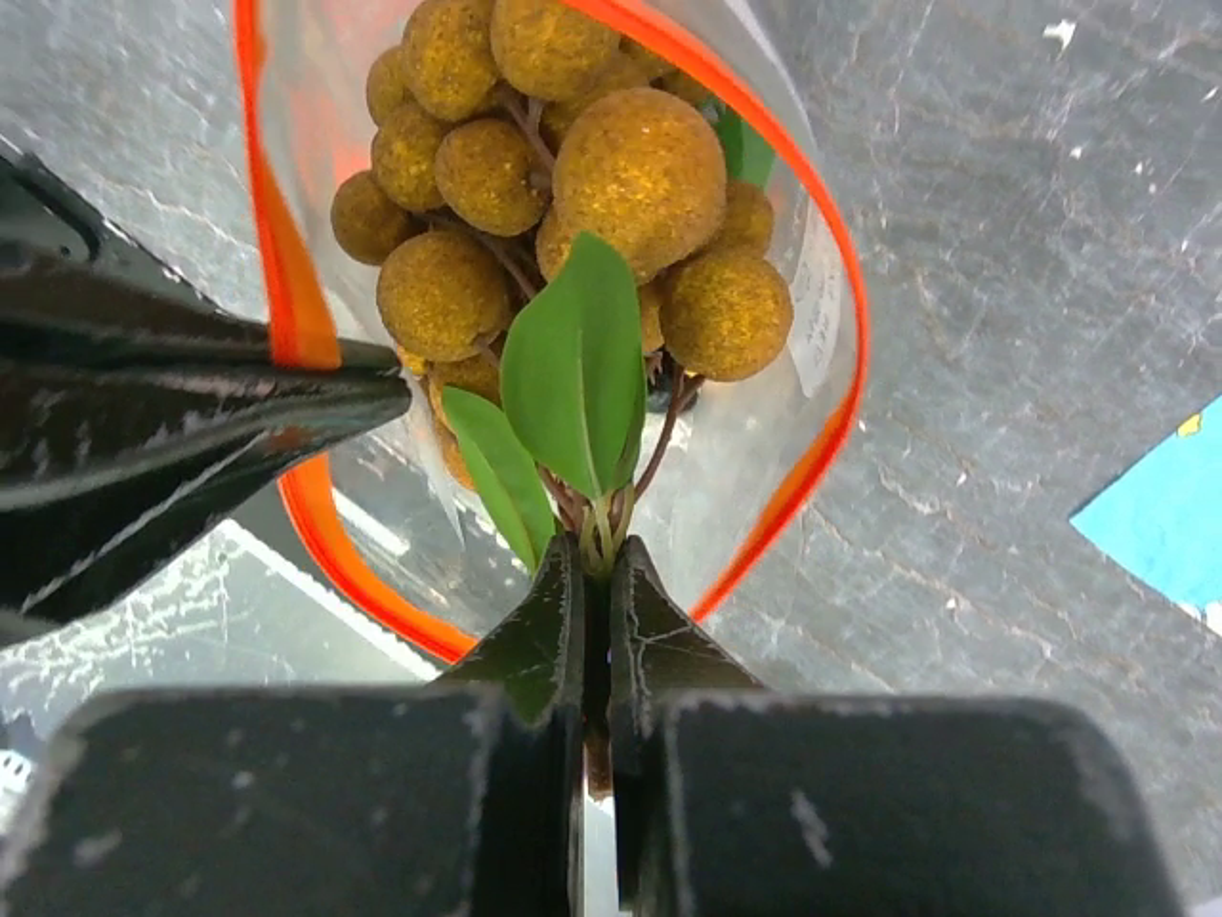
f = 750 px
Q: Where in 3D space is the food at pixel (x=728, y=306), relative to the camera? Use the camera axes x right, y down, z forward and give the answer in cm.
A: (2.2, -2.8, 13.7)
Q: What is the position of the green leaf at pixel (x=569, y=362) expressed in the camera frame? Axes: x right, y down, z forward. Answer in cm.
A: (-0.6, -1.6, 11.9)
